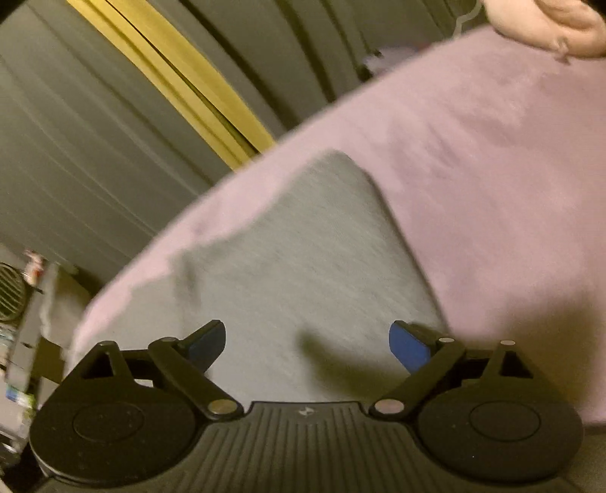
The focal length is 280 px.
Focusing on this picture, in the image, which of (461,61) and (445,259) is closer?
(445,259)

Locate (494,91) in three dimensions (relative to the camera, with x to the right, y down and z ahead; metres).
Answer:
(0.205, -0.178, 0.224)

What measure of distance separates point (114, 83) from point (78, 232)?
79.3cm

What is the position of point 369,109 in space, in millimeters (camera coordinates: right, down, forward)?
(80, -189, 333)

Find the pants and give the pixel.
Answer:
(303,258)

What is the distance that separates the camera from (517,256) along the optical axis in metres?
0.151

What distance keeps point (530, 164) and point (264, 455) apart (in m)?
0.252

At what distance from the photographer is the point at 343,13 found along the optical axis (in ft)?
2.422

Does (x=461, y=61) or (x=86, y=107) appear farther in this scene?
(x=86, y=107)

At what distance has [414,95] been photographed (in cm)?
29.7

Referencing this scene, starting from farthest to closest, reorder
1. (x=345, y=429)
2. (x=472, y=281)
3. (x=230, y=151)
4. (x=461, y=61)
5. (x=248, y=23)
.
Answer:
(x=230, y=151) > (x=248, y=23) > (x=461, y=61) > (x=472, y=281) > (x=345, y=429)

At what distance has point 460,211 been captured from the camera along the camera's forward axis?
19.5cm

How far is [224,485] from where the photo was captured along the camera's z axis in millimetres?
33

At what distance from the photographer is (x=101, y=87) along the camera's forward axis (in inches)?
29.62

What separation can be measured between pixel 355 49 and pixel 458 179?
944 millimetres

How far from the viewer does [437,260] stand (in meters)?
0.188

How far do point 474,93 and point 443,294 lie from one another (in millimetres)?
238

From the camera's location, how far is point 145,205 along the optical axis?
44.89 inches
